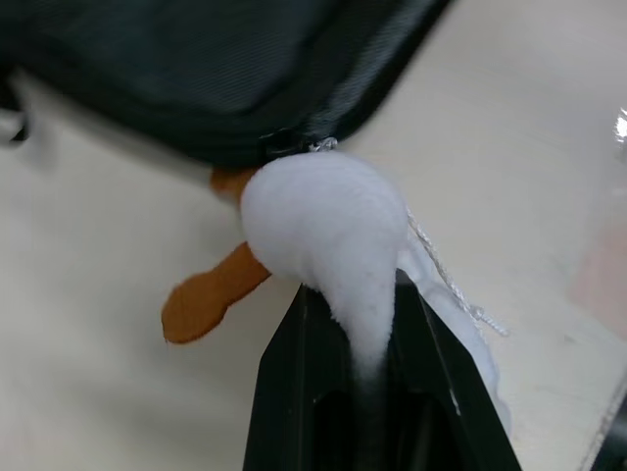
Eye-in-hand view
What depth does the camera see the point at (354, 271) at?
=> 65 millimetres
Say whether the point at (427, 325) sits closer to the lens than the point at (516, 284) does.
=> yes
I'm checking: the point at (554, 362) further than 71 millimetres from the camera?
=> yes
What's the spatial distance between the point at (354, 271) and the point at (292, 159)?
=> 33 millimetres
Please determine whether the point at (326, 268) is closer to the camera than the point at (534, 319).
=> yes
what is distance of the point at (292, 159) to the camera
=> 86 millimetres
